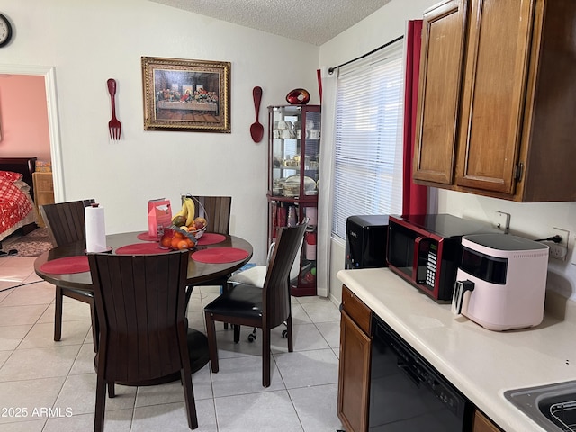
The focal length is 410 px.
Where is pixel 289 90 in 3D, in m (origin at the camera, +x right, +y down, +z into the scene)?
(0.01, -1.27, 4.19)

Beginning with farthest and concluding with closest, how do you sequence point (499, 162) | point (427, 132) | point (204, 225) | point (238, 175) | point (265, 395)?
point (238, 175) → point (204, 225) → point (265, 395) → point (427, 132) → point (499, 162)

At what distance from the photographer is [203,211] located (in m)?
3.47

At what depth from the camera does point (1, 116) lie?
6387 millimetres

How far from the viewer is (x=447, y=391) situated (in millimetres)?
1229

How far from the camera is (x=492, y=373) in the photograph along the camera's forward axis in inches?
46.4

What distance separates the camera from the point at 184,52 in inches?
155

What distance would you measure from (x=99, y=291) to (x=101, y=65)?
274 centimetres

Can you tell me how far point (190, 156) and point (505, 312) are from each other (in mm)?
3321

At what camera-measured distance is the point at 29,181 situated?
631 centimetres

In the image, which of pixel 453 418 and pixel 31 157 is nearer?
pixel 453 418

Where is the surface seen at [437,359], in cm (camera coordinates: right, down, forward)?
(46, 44, 126)

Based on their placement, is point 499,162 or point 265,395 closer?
point 499,162

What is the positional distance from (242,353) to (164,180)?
200cm

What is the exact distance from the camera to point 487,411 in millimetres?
1063

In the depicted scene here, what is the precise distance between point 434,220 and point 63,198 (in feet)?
11.3

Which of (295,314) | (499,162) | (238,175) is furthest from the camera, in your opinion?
(238,175)

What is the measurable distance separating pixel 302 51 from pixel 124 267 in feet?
10.2

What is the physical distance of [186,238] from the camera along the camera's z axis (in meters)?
2.64

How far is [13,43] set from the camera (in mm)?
3656

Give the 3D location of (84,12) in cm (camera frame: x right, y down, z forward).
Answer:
(-182, -182, 370)

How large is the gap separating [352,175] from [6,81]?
5.81m

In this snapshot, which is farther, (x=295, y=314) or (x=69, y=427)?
(x=295, y=314)
